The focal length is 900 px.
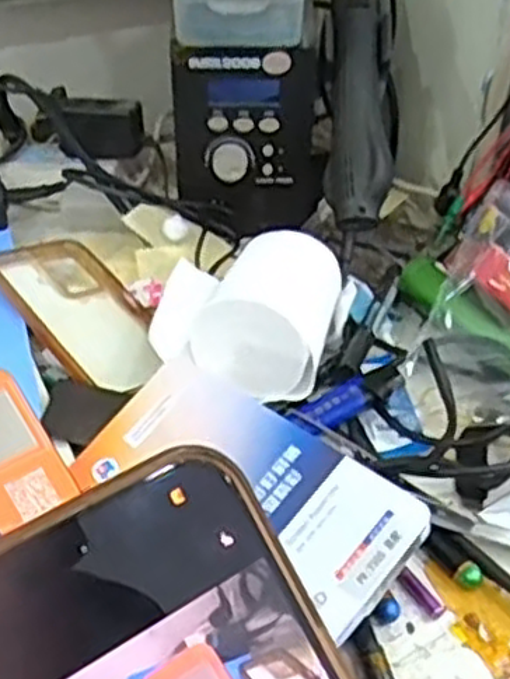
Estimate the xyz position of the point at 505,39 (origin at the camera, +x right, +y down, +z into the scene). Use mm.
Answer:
(183, -217, 692)

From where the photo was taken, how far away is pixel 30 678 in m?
0.159

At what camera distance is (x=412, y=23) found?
781mm

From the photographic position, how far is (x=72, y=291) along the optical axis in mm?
688

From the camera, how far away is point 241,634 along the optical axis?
17.7 cm

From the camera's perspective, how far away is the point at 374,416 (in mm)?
588

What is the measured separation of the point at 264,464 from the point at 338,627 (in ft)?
0.323

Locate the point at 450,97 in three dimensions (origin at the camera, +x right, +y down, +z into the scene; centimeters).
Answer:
(15.8, -19.5, 76.1)

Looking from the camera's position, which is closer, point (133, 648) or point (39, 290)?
point (133, 648)

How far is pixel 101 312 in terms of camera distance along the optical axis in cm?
66.0

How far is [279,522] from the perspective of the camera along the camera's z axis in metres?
0.465

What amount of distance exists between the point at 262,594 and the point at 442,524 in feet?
1.144

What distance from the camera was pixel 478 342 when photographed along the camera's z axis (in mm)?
598

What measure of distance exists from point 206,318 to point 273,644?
15.83 inches

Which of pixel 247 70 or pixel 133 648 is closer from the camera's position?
pixel 133 648

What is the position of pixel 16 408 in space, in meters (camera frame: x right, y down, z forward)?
(-0.083, 0.024, 0.311)

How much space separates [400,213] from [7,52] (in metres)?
0.411

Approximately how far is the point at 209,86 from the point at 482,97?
0.697 feet

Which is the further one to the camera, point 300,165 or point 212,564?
point 300,165

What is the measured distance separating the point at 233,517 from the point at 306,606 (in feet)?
0.079

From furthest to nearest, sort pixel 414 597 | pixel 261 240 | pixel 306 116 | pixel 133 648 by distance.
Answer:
pixel 306 116 > pixel 261 240 > pixel 414 597 > pixel 133 648

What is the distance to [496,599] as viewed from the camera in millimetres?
478

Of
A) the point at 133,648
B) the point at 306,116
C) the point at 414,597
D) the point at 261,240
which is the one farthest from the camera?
the point at 306,116
